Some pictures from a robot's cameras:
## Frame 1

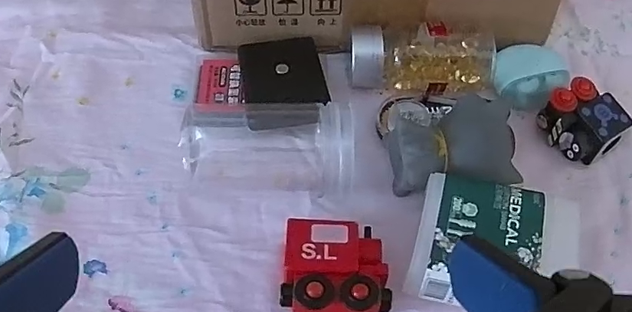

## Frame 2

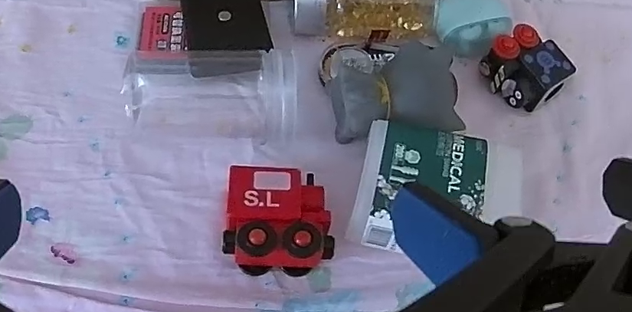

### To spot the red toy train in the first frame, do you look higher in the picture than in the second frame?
no

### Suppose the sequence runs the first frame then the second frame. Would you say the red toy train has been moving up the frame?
yes

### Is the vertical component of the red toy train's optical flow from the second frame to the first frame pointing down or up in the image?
down

